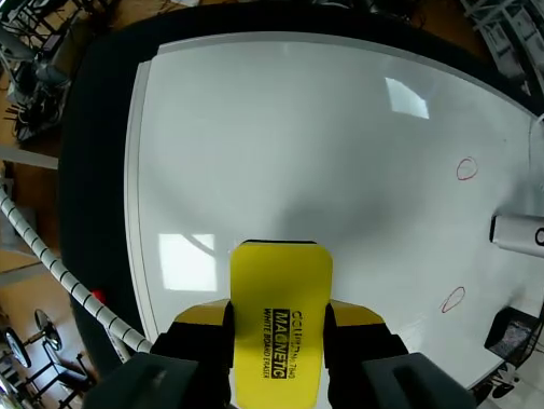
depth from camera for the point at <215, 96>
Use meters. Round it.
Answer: 0.19
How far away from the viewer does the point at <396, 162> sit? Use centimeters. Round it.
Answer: 20
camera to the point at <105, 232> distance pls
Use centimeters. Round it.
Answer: 19
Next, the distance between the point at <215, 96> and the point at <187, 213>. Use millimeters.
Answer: 112
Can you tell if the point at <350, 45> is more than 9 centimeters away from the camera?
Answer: yes
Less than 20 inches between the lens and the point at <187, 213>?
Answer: yes
